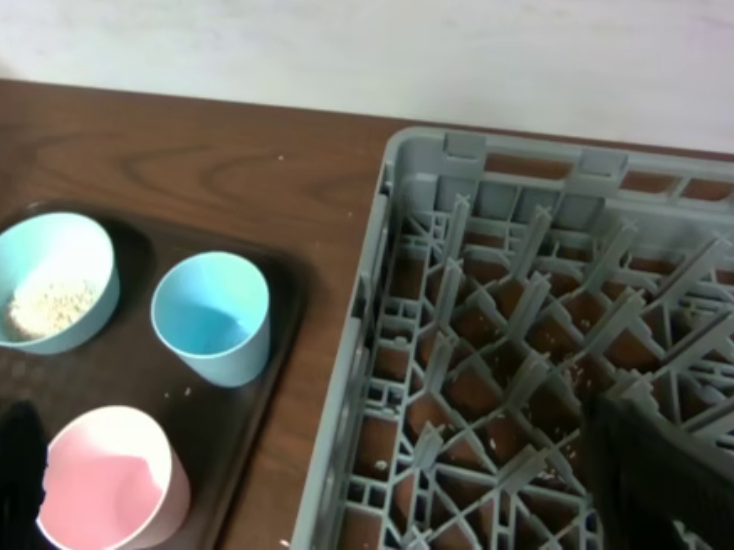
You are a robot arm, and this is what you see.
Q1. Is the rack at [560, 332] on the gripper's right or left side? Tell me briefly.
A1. right

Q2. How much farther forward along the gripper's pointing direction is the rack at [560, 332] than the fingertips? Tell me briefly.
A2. Around 0.265 m to go.

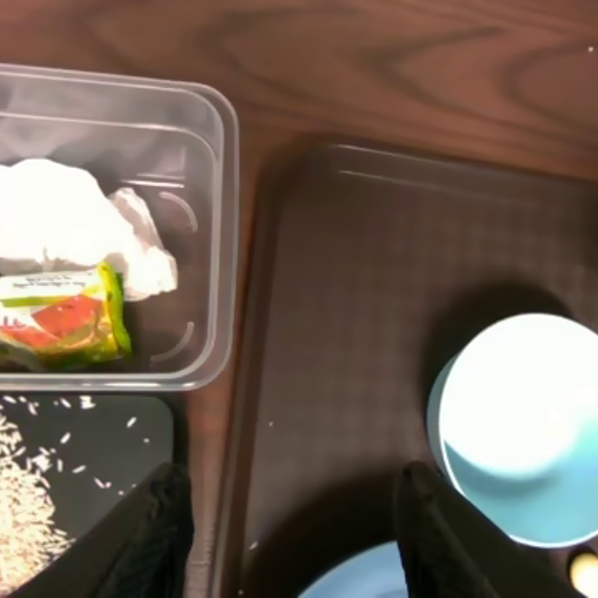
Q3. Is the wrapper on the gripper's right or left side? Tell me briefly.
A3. left

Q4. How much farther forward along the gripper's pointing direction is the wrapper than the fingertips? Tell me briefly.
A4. Around 0.160 m to go.

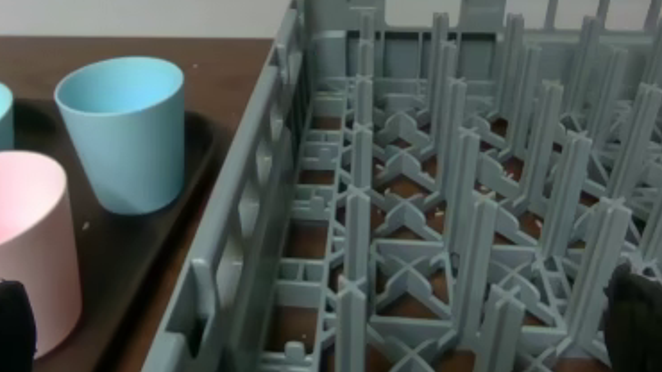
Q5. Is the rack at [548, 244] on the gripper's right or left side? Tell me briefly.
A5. right

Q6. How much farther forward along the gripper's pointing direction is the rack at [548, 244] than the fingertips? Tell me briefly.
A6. Around 0.186 m to go.

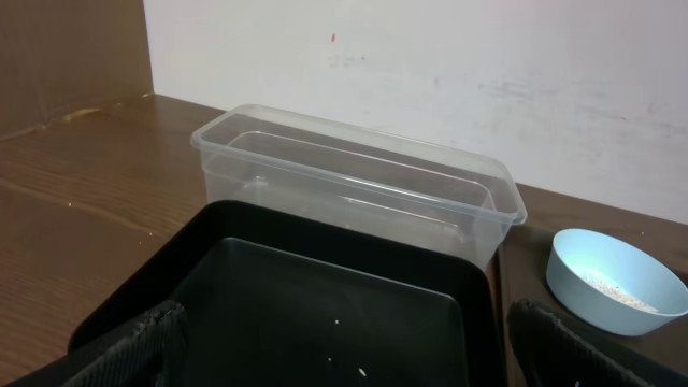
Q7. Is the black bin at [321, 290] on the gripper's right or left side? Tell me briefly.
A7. left

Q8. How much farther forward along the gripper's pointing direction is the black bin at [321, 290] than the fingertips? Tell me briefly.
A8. Around 0.181 m to go.

